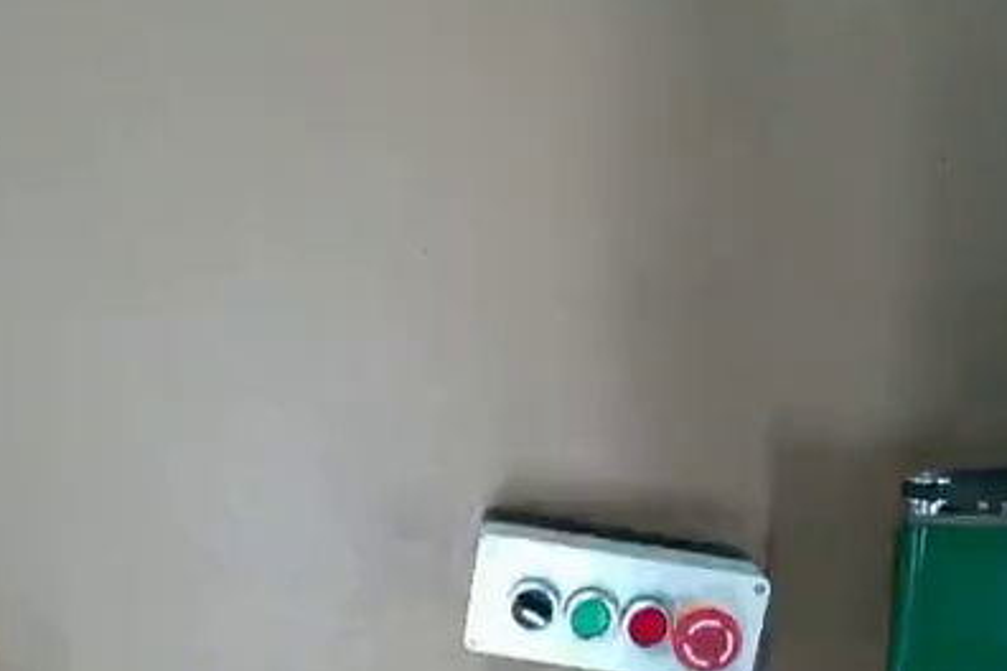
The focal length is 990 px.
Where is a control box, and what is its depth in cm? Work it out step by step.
Position in the image: (578, 596)
Edges: (474, 580), (763, 624)
Apparent size = sqrt((763 - 474)^2 + (624 - 580)^2) = 292 px
Real size ≈ 16.9 cm
Depth = focal length * real size / apparent size = 990 * 16.9 / 292 = 57.3 cm
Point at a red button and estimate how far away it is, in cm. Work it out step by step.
Position in the image: (708, 634)
Edges: (675, 640), (741, 640)
Apparent size = 741 - 675 = 66 px
Real size ≈ 3.8 cm
Depth = focal length * real size / apparent size = 990 * 3.8 / 66 = 57.0 cm
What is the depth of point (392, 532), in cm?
62.9
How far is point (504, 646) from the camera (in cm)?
57.1
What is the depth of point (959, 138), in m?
0.589
